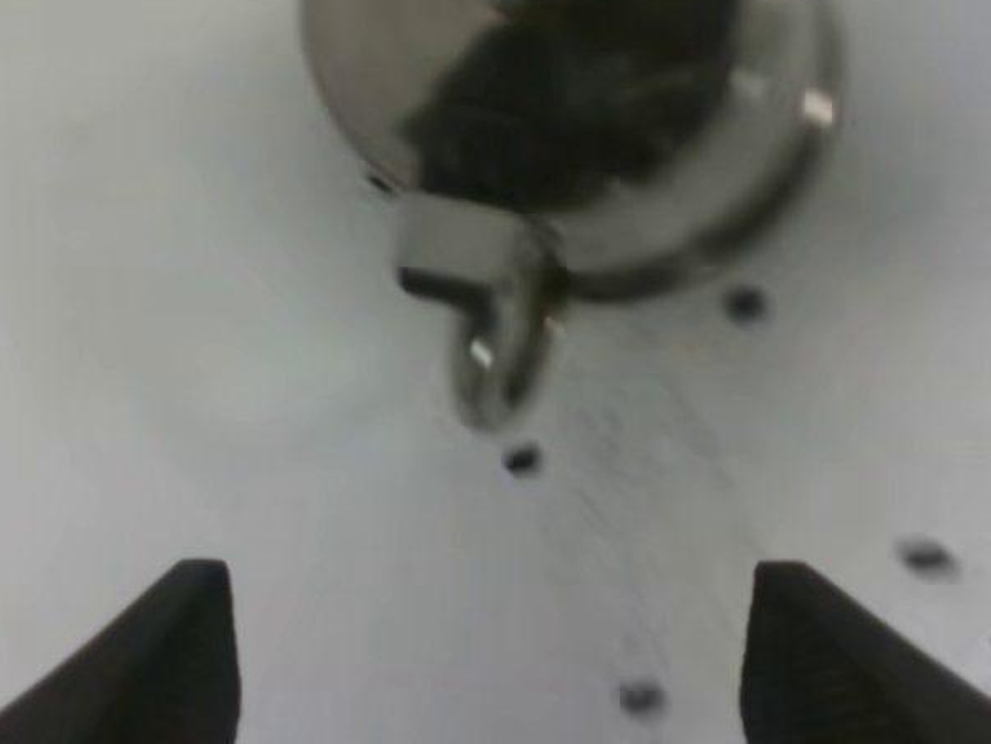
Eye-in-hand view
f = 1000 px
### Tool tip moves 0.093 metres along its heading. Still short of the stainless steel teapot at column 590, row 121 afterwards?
No.

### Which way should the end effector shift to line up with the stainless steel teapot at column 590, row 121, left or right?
Right.

